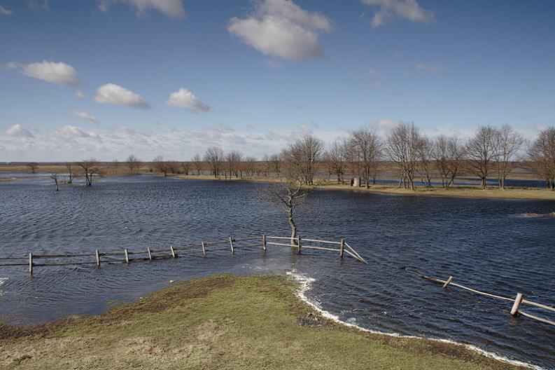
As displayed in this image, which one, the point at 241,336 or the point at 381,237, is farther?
the point at 381,237

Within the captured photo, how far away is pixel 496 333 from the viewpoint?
57.2 ft

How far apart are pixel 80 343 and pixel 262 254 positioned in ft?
62.2

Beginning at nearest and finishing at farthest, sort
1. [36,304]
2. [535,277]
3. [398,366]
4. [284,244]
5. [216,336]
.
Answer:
[398,366] < [216,336] < [36,304] < [535,277] < [284,244]

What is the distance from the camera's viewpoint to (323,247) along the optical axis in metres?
33.9

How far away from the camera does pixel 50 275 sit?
28125 mm

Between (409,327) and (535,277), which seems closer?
(409,327)

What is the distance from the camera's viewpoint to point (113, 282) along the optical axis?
26.0 metres

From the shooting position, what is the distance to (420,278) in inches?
1016

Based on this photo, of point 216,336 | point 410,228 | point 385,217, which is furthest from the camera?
point 385,217

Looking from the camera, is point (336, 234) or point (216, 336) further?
point (336, 234)

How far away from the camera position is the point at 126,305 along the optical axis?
21031 mm

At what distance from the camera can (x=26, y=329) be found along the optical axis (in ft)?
59.6

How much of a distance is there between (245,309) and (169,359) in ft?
19.8

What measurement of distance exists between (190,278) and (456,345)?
1781 centimetres

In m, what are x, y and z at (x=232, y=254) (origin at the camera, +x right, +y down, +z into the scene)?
(-4.24, 6.49, 33.38)

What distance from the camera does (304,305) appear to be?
20.6 meters

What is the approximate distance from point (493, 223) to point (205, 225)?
127ft

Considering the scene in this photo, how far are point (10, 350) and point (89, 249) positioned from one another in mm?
21797

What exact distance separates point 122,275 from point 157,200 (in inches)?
1989

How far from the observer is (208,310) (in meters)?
19.7

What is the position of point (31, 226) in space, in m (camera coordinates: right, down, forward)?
(-32.70, 5.53, 47.53)

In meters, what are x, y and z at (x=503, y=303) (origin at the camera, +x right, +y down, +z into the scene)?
(13.46, 7.07, 21.33)
